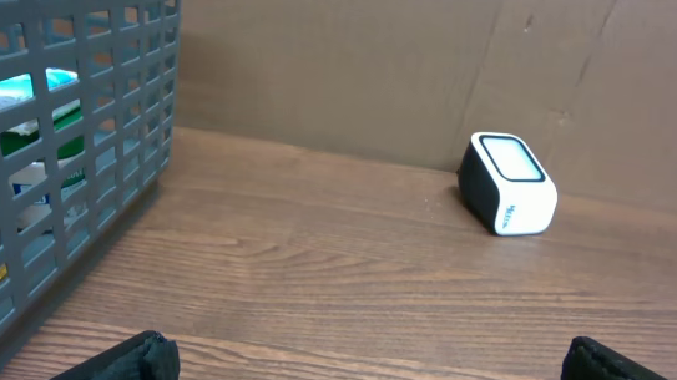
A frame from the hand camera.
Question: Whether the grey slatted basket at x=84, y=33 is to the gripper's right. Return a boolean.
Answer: false

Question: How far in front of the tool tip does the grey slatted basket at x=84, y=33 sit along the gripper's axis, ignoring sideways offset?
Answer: Something like 18.0 cm.

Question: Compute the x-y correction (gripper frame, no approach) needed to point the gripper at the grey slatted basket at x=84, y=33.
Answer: You'd move 16.0 cm left and 6.4 cm up.

